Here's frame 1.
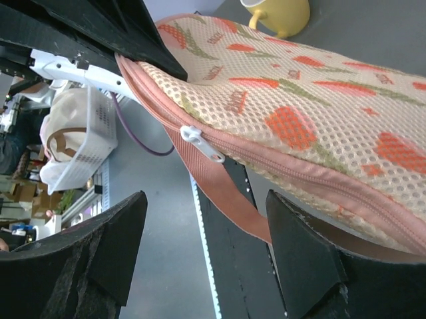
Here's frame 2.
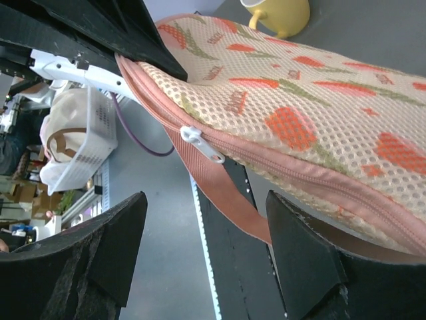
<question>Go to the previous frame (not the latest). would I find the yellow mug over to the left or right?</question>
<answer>right</answer>
